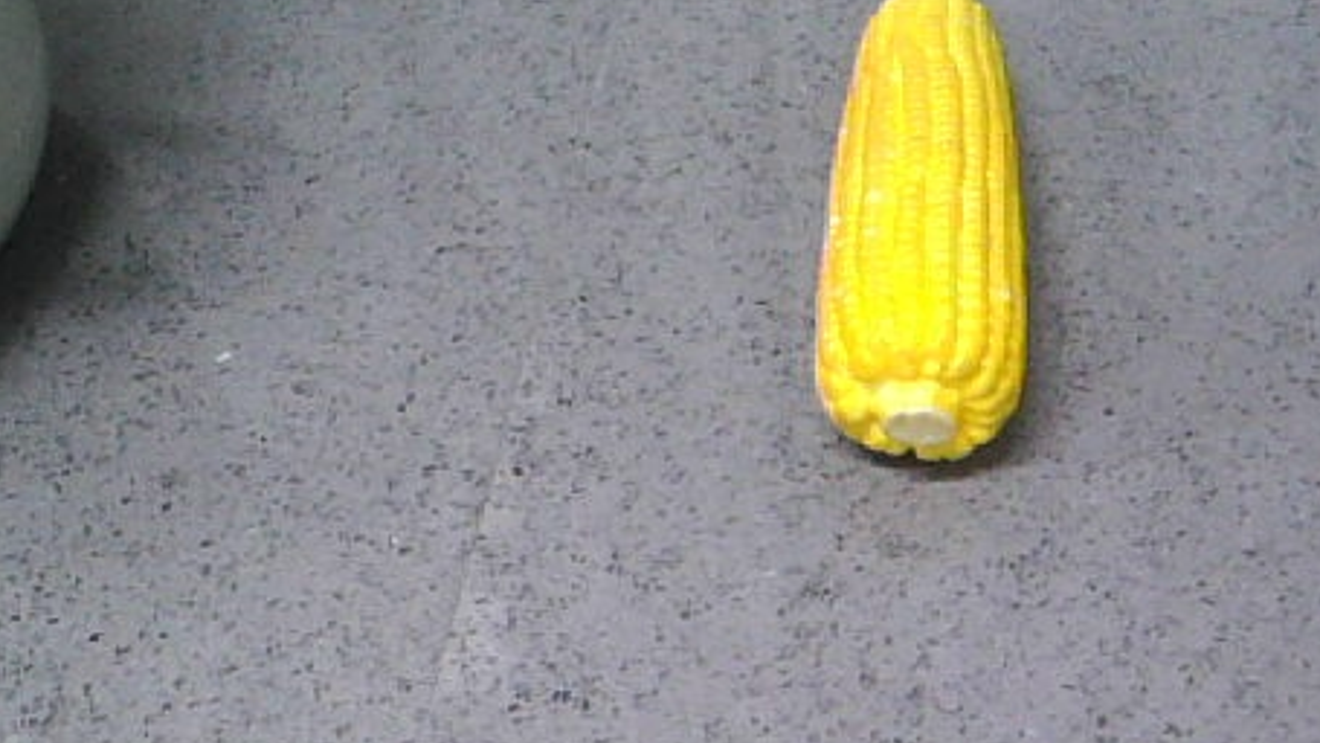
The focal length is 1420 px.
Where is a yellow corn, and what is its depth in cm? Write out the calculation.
Location: (924, 242)
Edge pixels: (831, 207), (1019, 207)
Size in the image = 1019 - 831 = 188 px
Real size ≈ 4.8 cm
Distance from the camera = focal length × real size / size in the image = 1420 × 4.8 / 188 = 36.3 cm
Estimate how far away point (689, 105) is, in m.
0.442
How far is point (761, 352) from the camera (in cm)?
38.4
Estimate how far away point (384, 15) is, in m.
0.469
